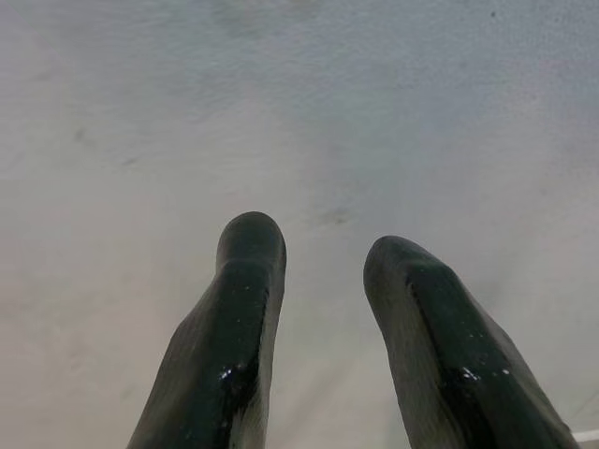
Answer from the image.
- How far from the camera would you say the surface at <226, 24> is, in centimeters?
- ~20.4cm.
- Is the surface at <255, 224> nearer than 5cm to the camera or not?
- No.
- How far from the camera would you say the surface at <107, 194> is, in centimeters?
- ~25.6cm.
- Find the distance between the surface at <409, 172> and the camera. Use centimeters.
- ~28.1cm.
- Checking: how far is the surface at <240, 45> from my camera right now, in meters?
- ~0.212m.
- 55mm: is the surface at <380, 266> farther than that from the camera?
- Yes.
